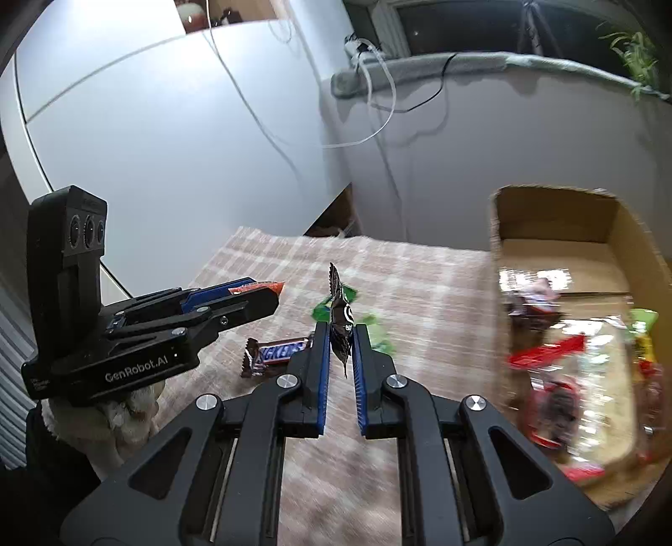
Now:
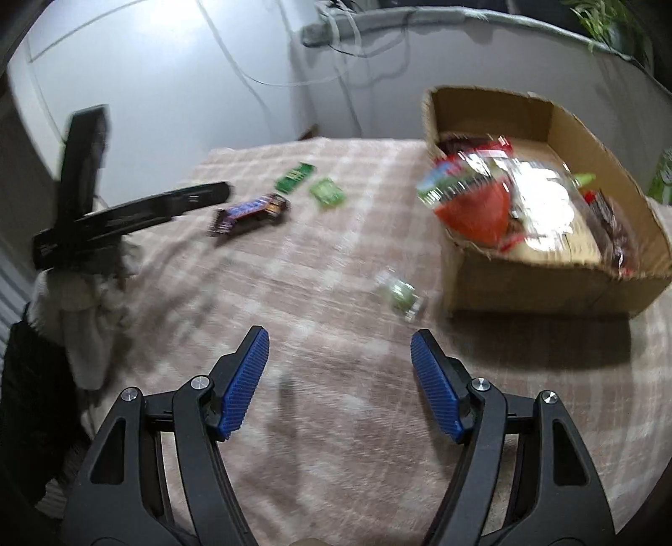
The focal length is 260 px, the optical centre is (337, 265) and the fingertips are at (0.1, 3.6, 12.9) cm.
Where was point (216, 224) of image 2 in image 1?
[247, 360]
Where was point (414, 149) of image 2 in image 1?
[470, 268]
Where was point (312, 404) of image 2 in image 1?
out of view
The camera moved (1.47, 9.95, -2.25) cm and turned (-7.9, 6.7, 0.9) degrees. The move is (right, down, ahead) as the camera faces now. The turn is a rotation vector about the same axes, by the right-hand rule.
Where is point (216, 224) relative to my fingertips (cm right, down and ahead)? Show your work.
Same point in image 1: (247, 360)
Lens distortion: too large to triangulate
Depth ≈ 24.4 cm
Right of the camera ≈ -12.4 cm
Down from the camera ≈ -4.2 cm
From the fingertips = (right, down, depth) − fingertips = (-12.4, -4.2, 24.4) − (0.1, 3.6, 12.9) = (-12.5, -7.8, 11.5) cm
Between the fingers? no
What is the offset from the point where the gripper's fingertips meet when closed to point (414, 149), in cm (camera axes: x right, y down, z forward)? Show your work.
Same point in image 1: (470, 268)
Lens distortion: too large to triangulate
Depth ≈ 26.4 cm
Right of the camera ≈ 8.6 cm
Down from the camera ≈ -13.1 cm
From the fingertips = (right, down, depth) − fingertips = (8.6, -13.1, 26.4) − (0.1, 3.6, 12.9) = (8.5, -16.7, 13.5) cm
Between the fingers? no
